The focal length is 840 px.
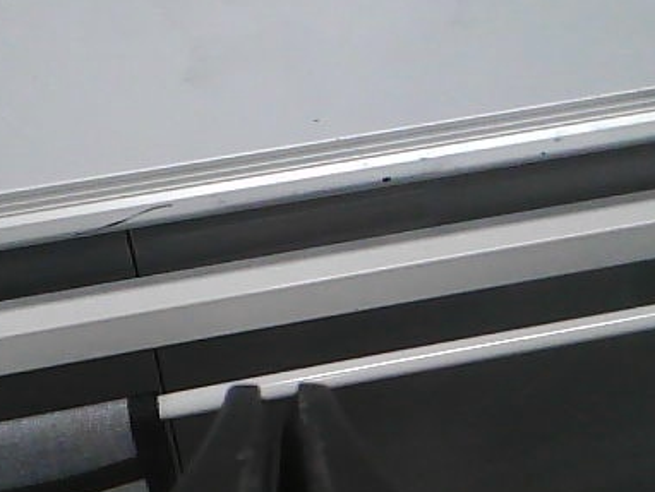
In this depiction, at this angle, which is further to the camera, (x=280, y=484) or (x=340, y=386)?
(x=340, y=386)

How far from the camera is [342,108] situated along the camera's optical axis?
270mm

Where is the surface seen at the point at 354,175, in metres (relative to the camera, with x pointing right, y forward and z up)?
(0.009, 0.280, 0.023)

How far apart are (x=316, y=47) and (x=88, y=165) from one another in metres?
0.081

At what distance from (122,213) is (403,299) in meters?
0.110

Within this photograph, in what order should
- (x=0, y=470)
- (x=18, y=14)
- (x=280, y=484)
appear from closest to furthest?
(x=280, y=484) < (x=18, y=14) < (x=0, y=470)

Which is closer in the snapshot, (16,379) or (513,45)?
(513,45)

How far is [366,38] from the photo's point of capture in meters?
0.257

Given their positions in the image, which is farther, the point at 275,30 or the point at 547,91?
the point at 547,91

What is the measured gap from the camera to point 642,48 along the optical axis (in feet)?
0.923

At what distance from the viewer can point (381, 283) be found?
31.2 cm

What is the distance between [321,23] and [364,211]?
0.076 meters

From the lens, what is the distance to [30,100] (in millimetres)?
246

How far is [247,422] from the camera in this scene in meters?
0.099

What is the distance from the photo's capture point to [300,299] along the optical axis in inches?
12.16

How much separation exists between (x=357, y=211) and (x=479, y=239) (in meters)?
0.047

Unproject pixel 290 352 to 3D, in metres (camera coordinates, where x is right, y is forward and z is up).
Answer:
(-0.015, 0.341, -0.043)

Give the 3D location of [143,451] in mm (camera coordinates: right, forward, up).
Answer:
(-75, 345, -83)

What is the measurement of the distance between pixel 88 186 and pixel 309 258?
8.5 centimetres

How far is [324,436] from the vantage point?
0.097 metres

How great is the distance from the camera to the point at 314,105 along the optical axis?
267mm

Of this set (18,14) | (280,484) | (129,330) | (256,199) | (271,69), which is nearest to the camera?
(280,484)

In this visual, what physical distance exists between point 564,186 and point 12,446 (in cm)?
23.2
